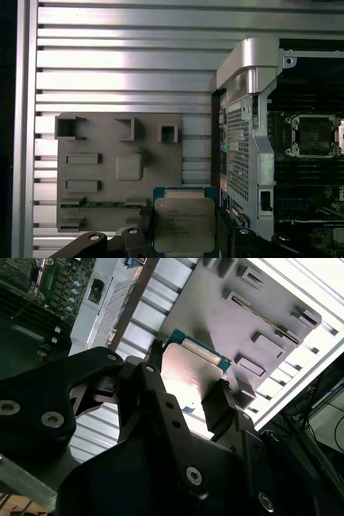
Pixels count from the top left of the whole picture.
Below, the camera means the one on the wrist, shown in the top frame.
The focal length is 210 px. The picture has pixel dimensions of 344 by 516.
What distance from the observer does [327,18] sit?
0.39m

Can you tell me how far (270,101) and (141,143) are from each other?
0.23 metres

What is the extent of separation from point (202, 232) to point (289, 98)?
1.032ft

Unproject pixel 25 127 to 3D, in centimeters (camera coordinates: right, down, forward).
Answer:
(-26.2, -0.5, 38.1)

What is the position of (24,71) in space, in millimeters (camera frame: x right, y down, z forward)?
(-265, -109, 382)

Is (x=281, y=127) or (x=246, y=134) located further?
(x=281, y=127)

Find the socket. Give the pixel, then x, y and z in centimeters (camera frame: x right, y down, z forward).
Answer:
(314,135), at (25.0, 0.8, 36.8)

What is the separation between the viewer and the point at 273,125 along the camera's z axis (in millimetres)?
368

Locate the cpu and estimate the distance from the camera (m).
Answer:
[184, 226], 0.148 m

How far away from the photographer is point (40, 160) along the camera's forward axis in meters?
0.38

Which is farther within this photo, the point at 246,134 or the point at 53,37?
the point at 53,37

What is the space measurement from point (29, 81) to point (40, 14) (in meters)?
0.12

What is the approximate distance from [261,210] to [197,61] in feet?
0.90

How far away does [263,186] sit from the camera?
8.49 inches

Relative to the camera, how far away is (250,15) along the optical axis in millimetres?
392

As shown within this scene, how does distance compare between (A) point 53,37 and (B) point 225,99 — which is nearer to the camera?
(B) point 225,99

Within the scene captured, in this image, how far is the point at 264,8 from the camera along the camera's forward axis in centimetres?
39.3

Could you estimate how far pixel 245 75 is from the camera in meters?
0.24

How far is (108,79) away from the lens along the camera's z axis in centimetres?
38.6
